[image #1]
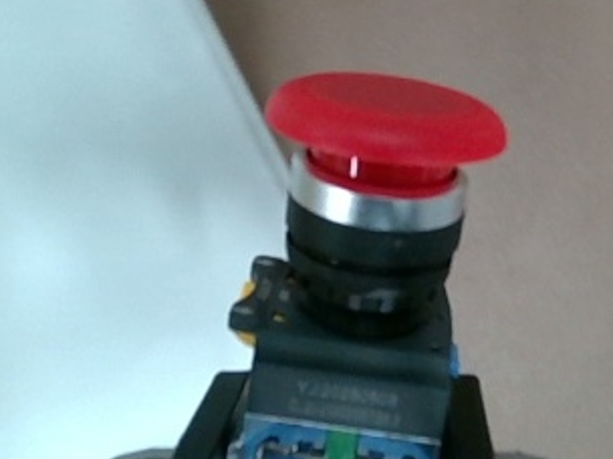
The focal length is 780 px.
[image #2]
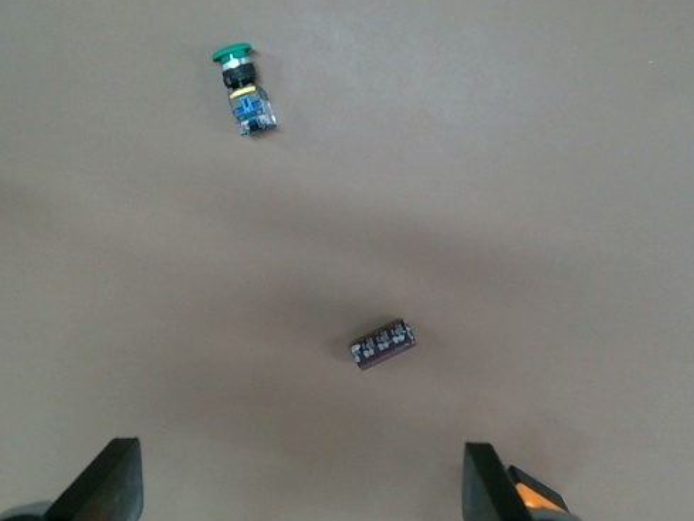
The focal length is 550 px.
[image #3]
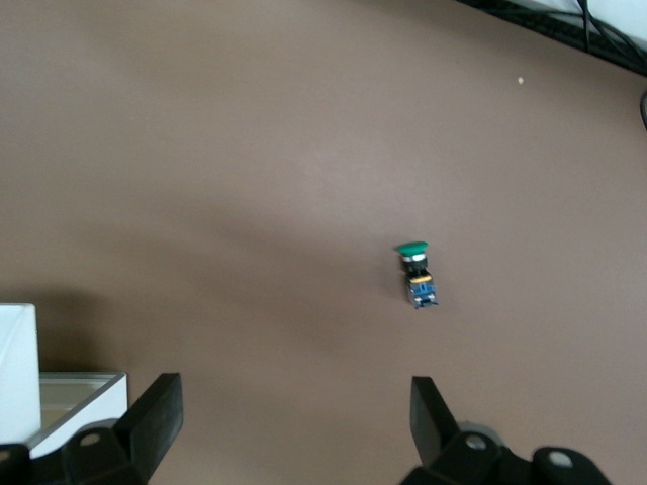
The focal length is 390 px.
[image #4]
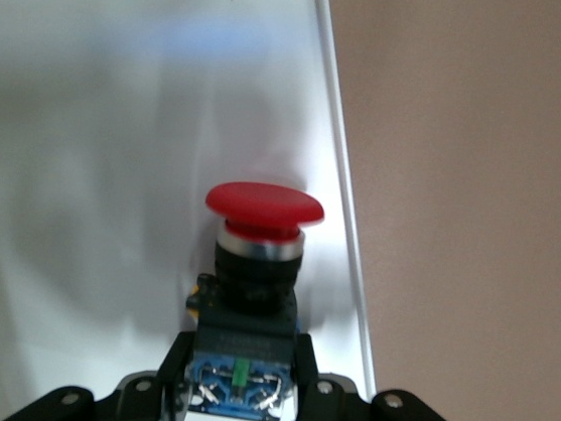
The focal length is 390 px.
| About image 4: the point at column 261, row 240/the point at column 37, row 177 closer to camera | The point at column 261, row 240. |
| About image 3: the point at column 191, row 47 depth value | 0.486 metres. |
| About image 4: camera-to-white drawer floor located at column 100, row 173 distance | 0.154 metres. |
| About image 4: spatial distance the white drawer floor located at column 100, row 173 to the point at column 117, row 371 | 0.088 metres. |
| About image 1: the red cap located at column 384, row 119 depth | 0.120 metres. |
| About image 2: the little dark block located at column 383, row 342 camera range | 0.554 metres. |
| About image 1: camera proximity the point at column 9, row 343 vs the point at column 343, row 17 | The point at column 9, row 343. |
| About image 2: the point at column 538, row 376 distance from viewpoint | 0.578 metres. |
